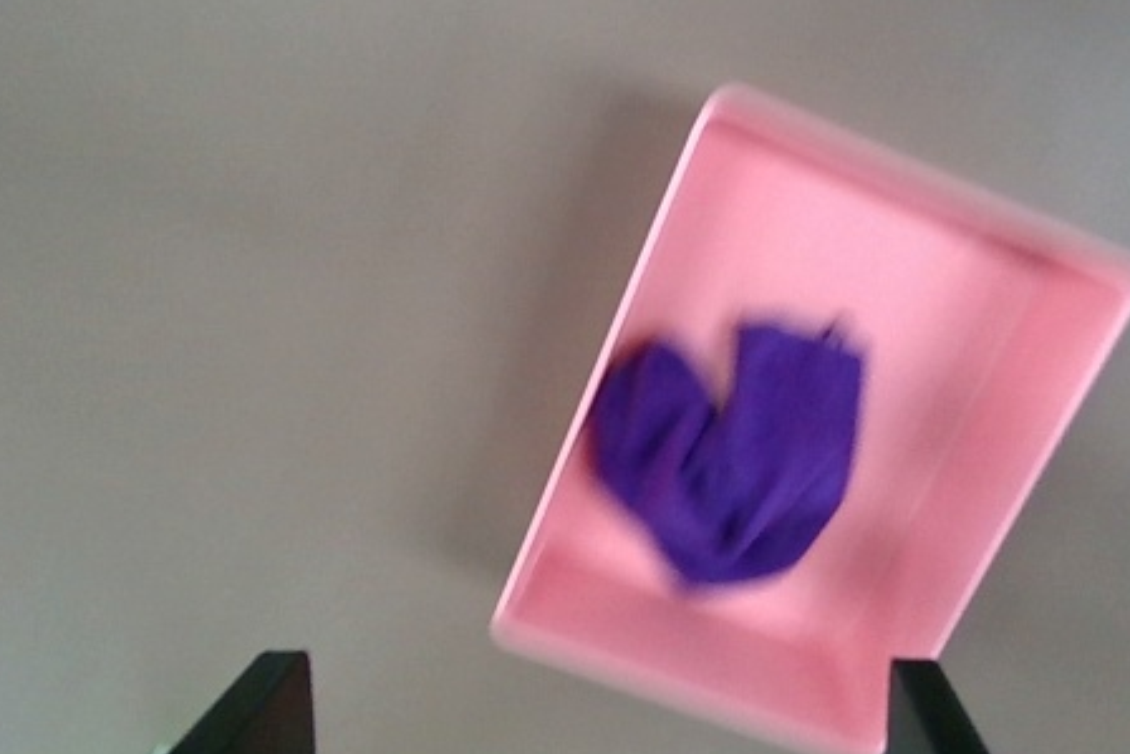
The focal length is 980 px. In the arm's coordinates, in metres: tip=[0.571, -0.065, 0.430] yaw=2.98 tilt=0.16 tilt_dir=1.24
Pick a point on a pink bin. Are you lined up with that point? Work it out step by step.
Pink bin: pixel (1010, 429)
Spot straight below the gripper: (668, 222)
Gap right in the picture ≈ 0.197 m
Gap up in the picture ≈ -0.112 m
Picture right, in the arm's axes = (cos(yaw), sin(yaw)) = (cos(2.98), sin(2.98)) = (-0.987, 0.161)
Picture up, in the arm's axes = (-sin(yaw), cos(yaw)) = (-0.161, -0.987)
Move = gap right × picture right + gap up × picture up = 0.197 × (-0.987, 0.161) + (-0.112) × (-0.161, -0.987) = (-0.176, 0.142) m
Goal = tip + move = (0.571, -0.065) + (-0.176, 0.142) = (0.395, 0.077) m
Length of the move = √((-0.176)² + 0.142²) = 0.226 m
Lined up (within 0.02 m)? 0.226 ≥ 0.02, so no
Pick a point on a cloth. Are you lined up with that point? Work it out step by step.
Cloth: pixel (732, 452)
Spot straight below the gripper: (668, 222)
Gap right in the picture ≈ 0.038 m
Gap up in the picture ≈ -0.131 m
Picture right, in the arm's axes = (cos(yaw), sin(yaw)) = (cos(2.98), sin(2.98)) = (-0.987, 0.161)
Picture up, in the arm's axes = (-sin(yaw), cos(yaw)) = (-0.161, -0.987)
Move = gap right × picture right + gap up × picture up = 0.038 × (-0.987, 0.161) + (-0.131) × (-0.161, -0.987) = (-0.016, 0.135) m
Goal = tip + move = (0.571, -0.065) + (-0.016, 0.135) = (0.555, 0.070) m
Length of the move = √((-0.016)² + 0.135²) = 0.136 m
Lined up (within 0.02 m)? 0.136 ≥ 0.02, so no
